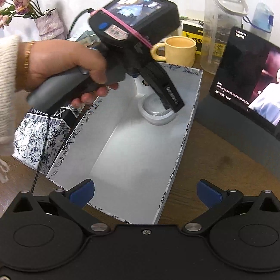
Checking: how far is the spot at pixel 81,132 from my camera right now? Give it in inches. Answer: Relative to the camera, the spot at pixel 81,132 sits at a depth of 9.5in.
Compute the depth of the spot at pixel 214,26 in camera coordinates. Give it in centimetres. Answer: Looking through the camera, the spot at pixel 214,26 is about 30.7cm away.
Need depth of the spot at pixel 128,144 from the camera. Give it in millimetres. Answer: The distance from the camera to the spot at pixel 128,144 is 310mm.
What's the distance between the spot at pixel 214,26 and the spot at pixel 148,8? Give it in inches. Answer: The distance of the spot at pixel 214,26 from the spot at pixel 148,8 is about 12.5in.
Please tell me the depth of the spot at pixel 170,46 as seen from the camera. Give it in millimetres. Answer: The spot at pixel 170,46 lies at roughly 381mm from the camera.
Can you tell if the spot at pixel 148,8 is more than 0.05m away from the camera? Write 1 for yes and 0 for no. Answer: 1
